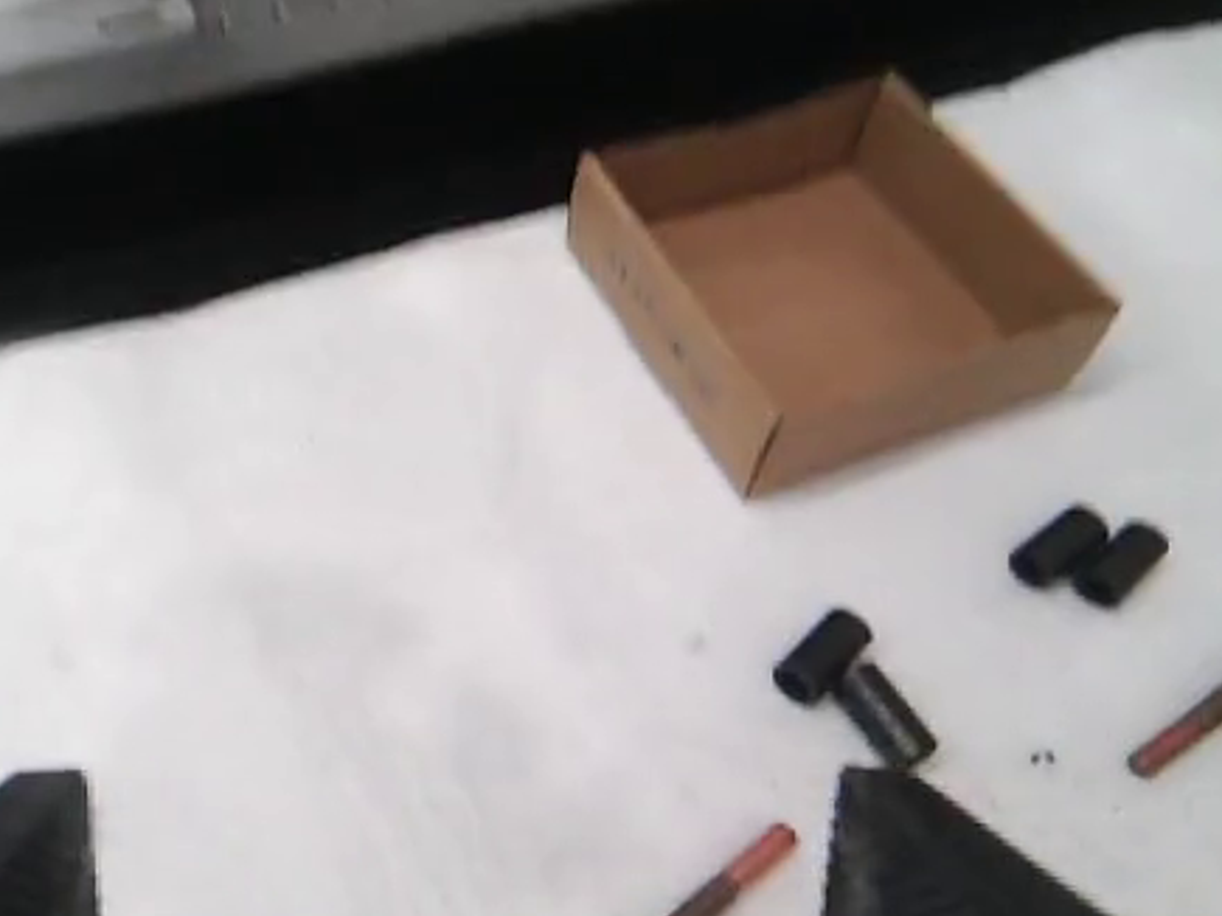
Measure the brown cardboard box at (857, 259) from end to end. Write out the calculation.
Actual span ≈ 15.1 cm
Opposite edges: (635, 339), (1019, 202)
Span in the image = √((1019 - 635)² + (339 - 202)²) = 408 px
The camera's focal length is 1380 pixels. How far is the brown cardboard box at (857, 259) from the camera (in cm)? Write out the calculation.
Distance from the camera = focal length × actual span / span in the image = 1380 × 15.1 / 408 = 51.1 cm
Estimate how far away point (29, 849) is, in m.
0.101
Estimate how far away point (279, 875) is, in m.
0.403
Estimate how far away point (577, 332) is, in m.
0.526
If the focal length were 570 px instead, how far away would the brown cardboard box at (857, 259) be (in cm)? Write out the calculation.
Distance from the camera = focal length × actual span / span in the image = 570 × 15.1 / 408 = 21.1 cm
